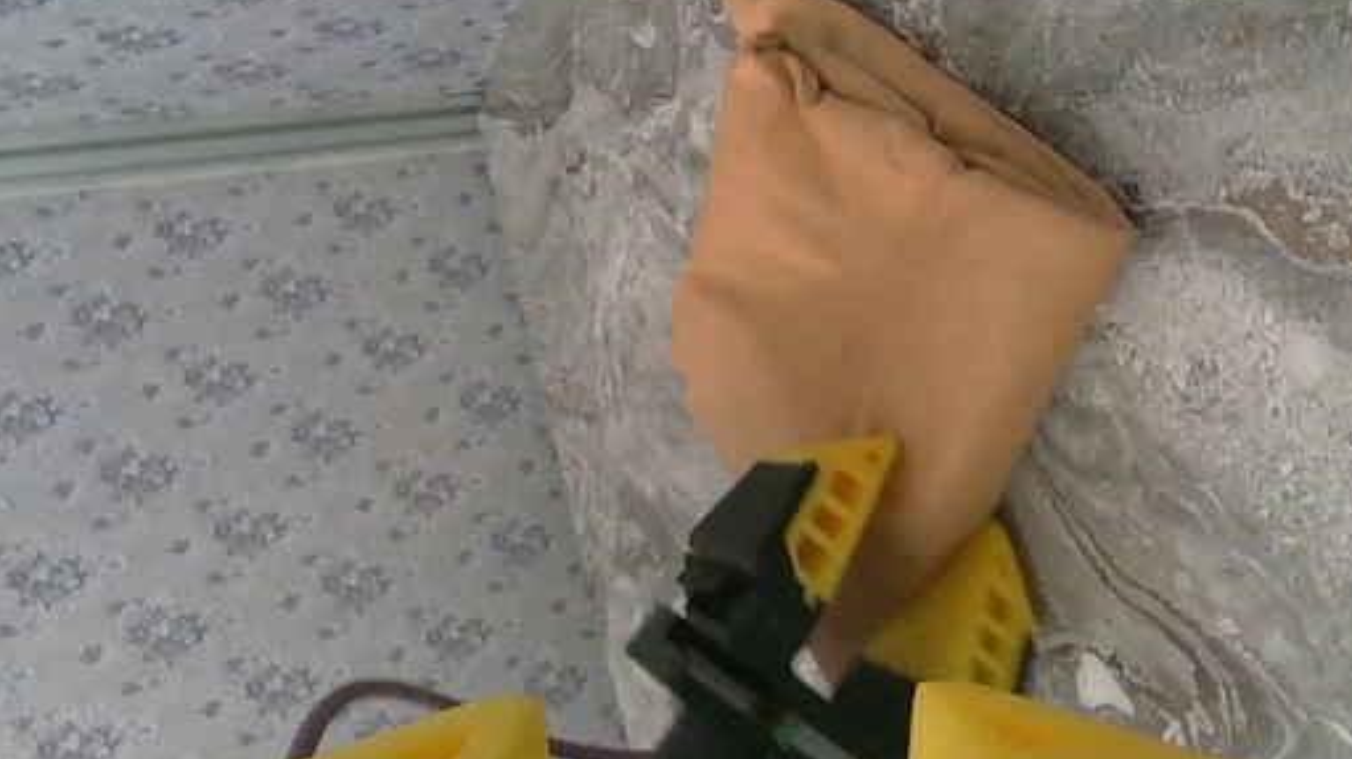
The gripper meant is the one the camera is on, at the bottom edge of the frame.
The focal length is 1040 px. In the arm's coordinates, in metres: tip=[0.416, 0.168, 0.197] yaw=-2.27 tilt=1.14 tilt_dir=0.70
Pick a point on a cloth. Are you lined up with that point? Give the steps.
Cloth: at (906, 265)
Spot straight below the gripper: right of the image
Gap right in the image ≈ -0.167 m
Gap up in the image ≈ -0.002 m
Image right, in the arm's axes = (cos(yaw), sin(yaw)) = (cos(-2.27), sin(-2.27)) = (-0.644, -0.765)
Image up, in the arm's axes = (-sin(yaw), cos(yaw)) = (0.765, -0.644)
Move = gap right × image right + gap up × image up = -0.167 × (-0.644, -0.765) + (-0.002) × (0.765, -0.644) = (0.106, 0.129) m
New position = tip + move = (0.416, 0.168) + (0.106, 0.129) = (0.522, 0.297) m
Distance to move = √(0.106² + 0.129²) = 0.167 m
Lined up (within 0.02 m)? 0.167 ≥ 0.02, so no
